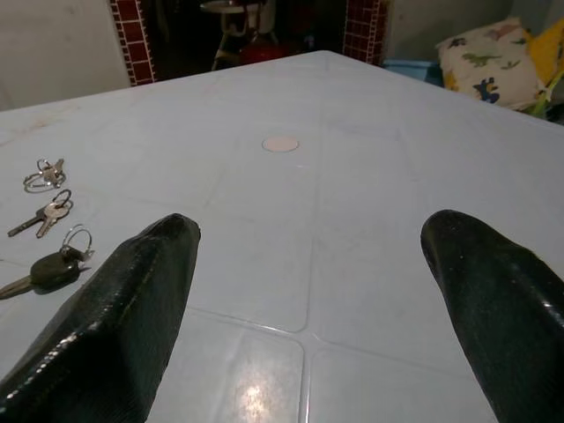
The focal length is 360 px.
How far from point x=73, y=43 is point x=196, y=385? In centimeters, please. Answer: 100.4 centimeters.
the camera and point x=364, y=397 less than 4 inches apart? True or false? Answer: False.
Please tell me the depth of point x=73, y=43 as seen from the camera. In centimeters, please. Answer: 91.6 centimeters.
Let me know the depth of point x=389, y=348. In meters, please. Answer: 0.233 meters.
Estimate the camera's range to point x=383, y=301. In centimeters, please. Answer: 26.4 centimeters.
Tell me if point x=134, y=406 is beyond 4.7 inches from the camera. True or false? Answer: False.
